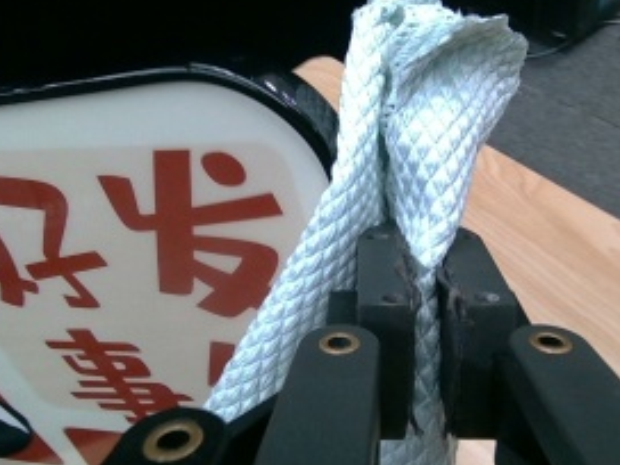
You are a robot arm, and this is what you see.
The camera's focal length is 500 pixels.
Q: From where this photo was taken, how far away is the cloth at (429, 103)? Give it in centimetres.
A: ~9.4 cm
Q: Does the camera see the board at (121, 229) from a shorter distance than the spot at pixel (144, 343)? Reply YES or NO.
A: YES
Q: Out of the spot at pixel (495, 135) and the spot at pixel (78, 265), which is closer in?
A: The spot at pixel (78, 265)
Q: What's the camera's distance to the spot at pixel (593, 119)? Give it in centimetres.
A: ~122.0 cm
